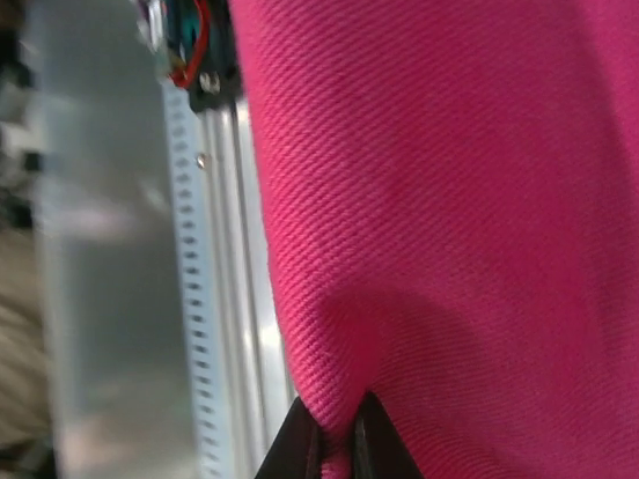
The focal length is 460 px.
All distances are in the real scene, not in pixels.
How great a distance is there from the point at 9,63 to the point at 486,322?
0.772 m

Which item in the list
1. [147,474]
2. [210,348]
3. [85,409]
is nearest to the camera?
[210,348]

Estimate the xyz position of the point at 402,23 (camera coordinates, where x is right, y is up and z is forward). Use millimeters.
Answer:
(15, 40, 85)

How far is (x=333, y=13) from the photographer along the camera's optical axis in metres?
0.081

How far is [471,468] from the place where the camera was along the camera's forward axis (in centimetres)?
10.2

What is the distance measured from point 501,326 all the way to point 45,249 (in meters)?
0.678

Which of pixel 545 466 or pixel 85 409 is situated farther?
pixel 85 409

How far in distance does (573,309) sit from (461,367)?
0.134 ft

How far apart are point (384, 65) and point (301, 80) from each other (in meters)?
0.016

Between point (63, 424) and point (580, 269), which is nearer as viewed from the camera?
point (580, 269)

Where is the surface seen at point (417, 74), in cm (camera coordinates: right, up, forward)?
(1.9, 3.2, 8.9)

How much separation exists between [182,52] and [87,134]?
0.834 feet

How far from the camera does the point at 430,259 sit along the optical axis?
93mm

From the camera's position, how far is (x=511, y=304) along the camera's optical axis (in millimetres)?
108

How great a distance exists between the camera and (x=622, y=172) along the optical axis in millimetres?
122

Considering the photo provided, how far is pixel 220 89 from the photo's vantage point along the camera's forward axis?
275mm

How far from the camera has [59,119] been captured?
0.550 m

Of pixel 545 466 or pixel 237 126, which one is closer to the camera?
pixel 545 466

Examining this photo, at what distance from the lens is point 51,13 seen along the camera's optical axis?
1.799 ft

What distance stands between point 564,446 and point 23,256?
893mm

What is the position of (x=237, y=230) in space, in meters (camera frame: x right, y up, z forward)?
(-0.050, 0.005, 0.280)

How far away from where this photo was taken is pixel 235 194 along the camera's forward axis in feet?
0.918

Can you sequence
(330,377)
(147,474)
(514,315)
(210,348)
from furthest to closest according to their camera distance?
(147,474) > (210,348) > (514,315) > (330,377)
